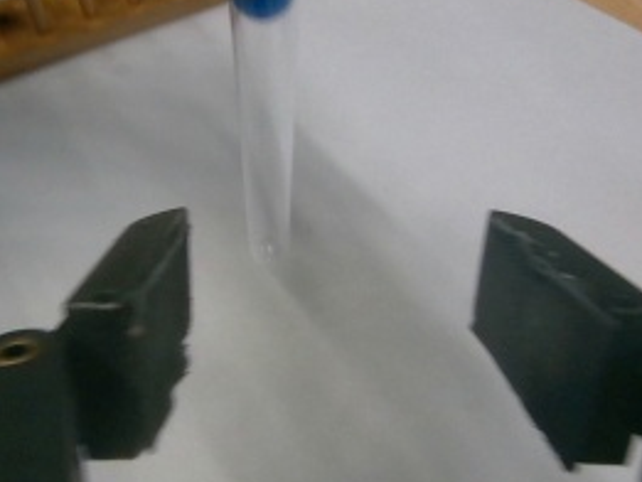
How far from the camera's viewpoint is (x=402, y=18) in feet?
1.21

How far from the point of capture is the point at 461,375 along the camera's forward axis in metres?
0.22

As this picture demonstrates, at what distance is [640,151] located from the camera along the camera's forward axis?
1.001ft

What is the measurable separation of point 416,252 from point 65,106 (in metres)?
0.21

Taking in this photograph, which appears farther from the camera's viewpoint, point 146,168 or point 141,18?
point 141,18

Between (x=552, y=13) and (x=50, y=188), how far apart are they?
35.0 centimetres

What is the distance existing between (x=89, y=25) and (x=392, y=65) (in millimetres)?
193

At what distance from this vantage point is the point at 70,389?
0.06 metres

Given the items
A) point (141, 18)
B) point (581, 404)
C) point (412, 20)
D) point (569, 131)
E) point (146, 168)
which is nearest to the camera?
point (581, 404)

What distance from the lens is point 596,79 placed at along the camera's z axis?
0.34 m

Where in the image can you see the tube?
(266,136)

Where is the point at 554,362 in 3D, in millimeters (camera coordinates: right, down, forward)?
(33, 17, 80)

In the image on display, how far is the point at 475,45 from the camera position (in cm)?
35.6

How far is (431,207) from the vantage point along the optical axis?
0.27 metres

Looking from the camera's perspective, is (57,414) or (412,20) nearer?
(57,414)

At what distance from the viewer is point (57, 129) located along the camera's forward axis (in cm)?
28.8

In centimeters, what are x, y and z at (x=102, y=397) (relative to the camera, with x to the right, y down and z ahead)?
(-3.0, 2.1, 7.1)

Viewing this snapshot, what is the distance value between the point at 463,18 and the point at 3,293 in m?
0.33
